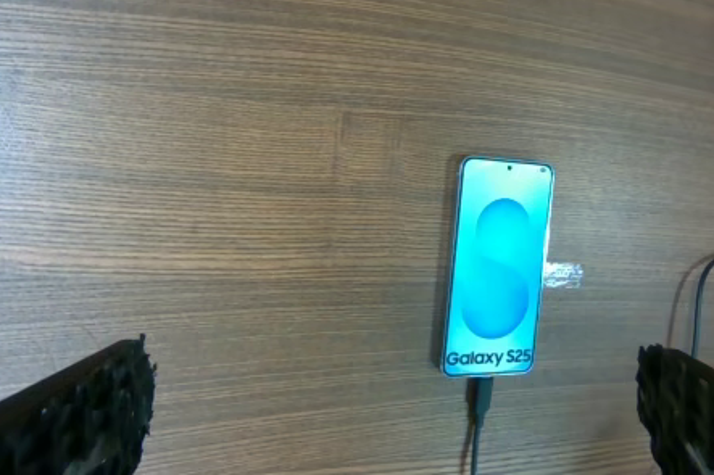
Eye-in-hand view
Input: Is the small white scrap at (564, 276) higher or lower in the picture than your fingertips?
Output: Higher
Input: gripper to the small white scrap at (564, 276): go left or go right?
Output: right
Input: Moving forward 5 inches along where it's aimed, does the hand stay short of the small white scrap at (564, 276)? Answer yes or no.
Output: Yes
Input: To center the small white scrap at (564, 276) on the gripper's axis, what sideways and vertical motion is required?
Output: Right: 4.5 inches, down: 6.0 inches
